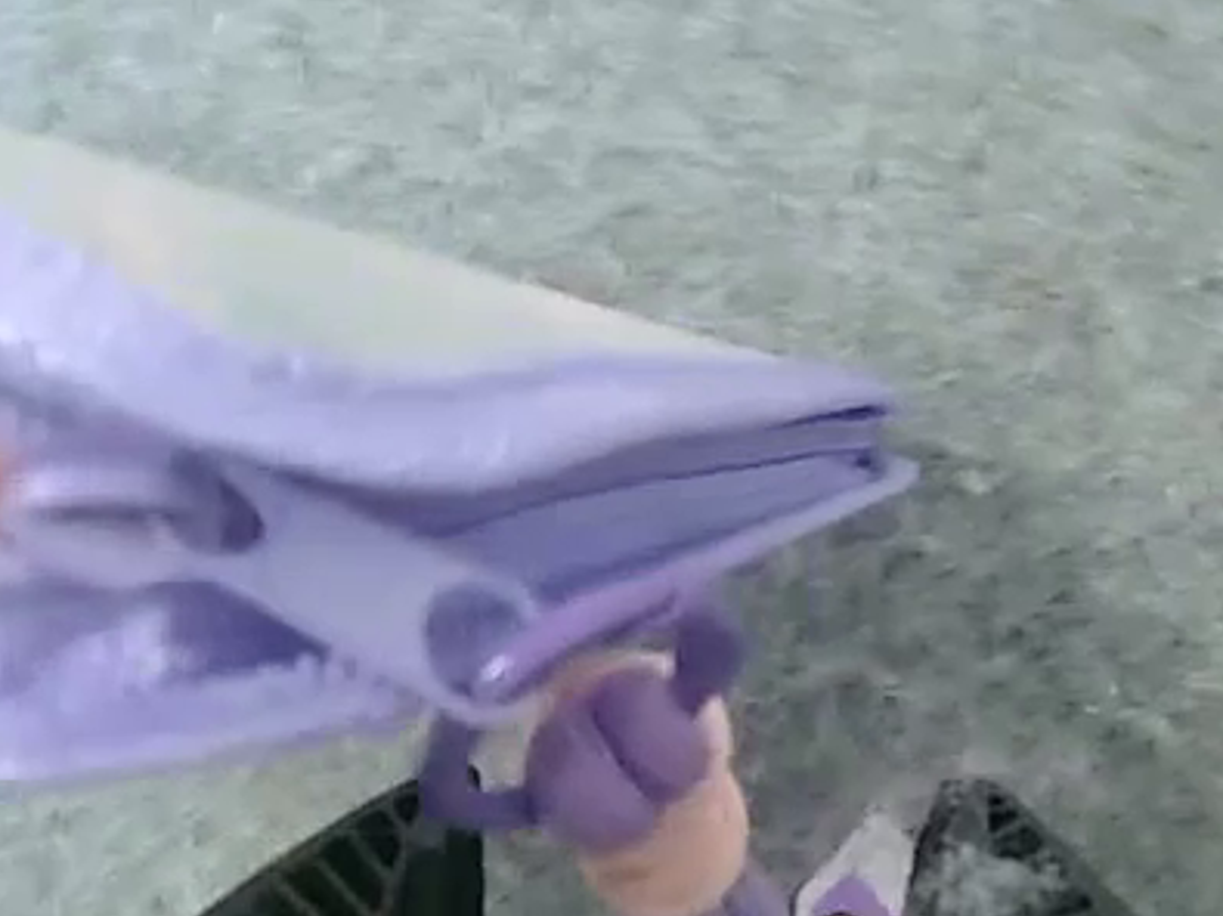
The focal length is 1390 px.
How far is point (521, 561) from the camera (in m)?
0.101
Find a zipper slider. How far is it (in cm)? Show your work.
Position in the image: (397, 604)
Edge pixels: (13, 467), (510, 649)
Apparent size = √((510 − 13)² + (649 − 467)²) = 529 px
Physical size ≈ 3.4 cm
Distance from the camera = focal length × physical size ÷ apparent size = 1390 × 3.4 ÷ 529 = 8.9 cm
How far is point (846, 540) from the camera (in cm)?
24.9
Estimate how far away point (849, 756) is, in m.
0.229
